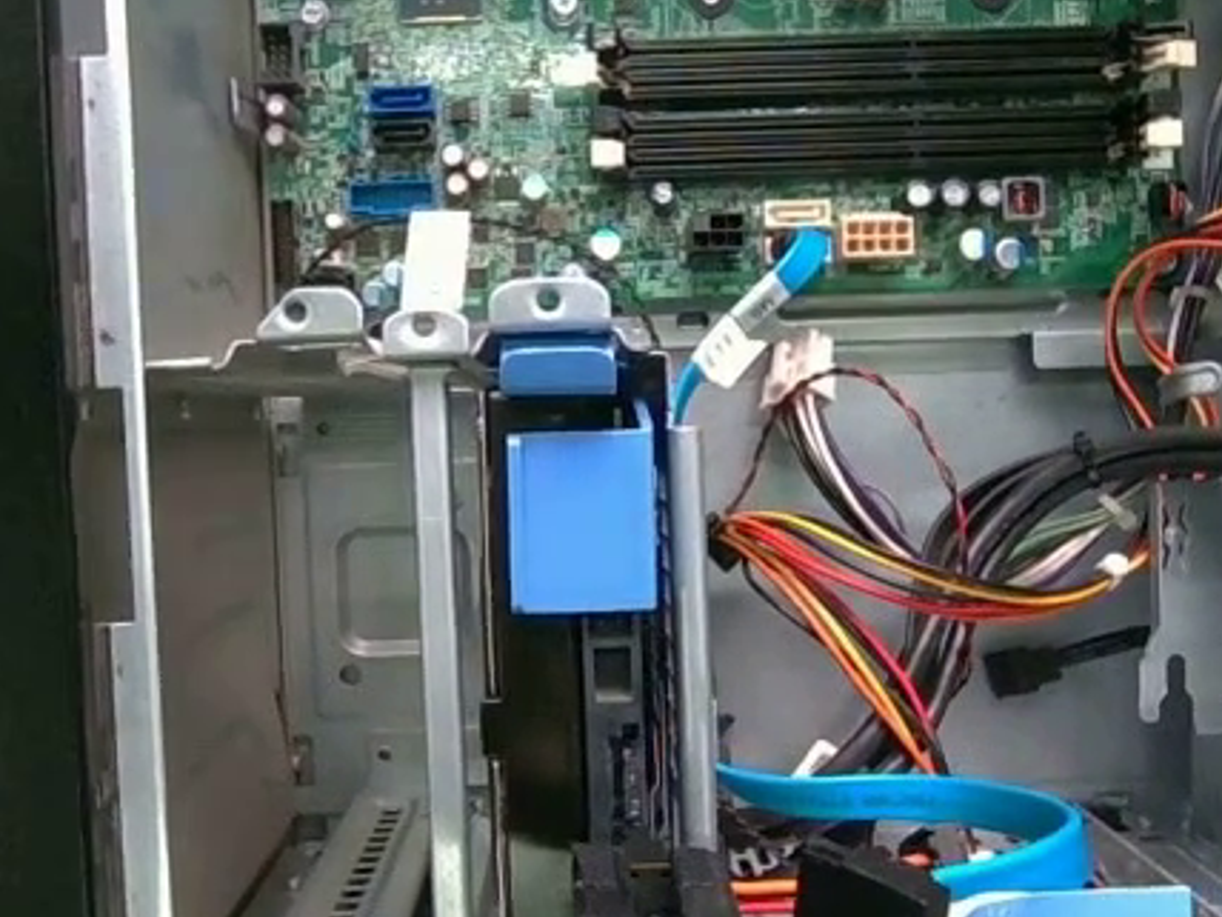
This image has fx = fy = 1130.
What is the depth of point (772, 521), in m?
0.267
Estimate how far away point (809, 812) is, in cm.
21.1
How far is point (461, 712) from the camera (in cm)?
16.9
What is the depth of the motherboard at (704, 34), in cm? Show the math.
Actual size ≈ 23.5 cm
Edge pixels: (264, 34), (1172, 34)
Apparent size = 1172 − 264 = 908 px
Depth = focal length × actual size / apparent size = 1130 × 23.5 / 908 = 29.2 cm
